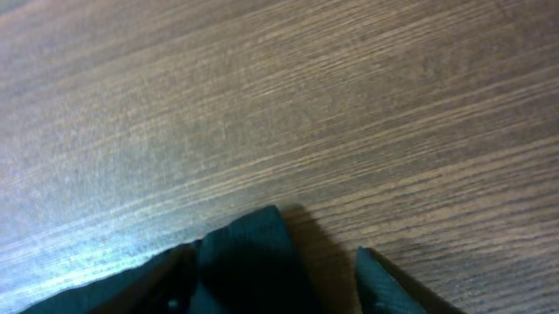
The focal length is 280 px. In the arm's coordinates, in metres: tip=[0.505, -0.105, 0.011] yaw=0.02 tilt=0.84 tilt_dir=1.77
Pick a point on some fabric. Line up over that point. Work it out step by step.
Fabric: at (239, 275)
Spot straight below the gripper: (284, 261)
Offset right in the image ≈ -0.019 m
Offset up in the image ≈ -0.005 m
Image right, in the arm's axes = (cos(yaw), sin(yaw)) = (cos(0.02), sin(0.02)) = (1.000, 0.020)
Image up, in the arm's axes = (-sin(yaw), cos(yaw)) = (-0.020, 1.000)
Move = offset right × image right + offset up × image up = -0.019 × (1.000, 0.020) + (-0.005) × (-0.020, 1.000) = (-0.019, -0.005) m
Target = tip + move = (0.505, -0.105) + (-0.019, -0.005) = (0.486, -0.110) m
Length of the move = √((-0.019)² + (-0.005)²) = 0.01965 m
Lined up already (within 0.02 m)? 0.01965 < 0.02, so yes
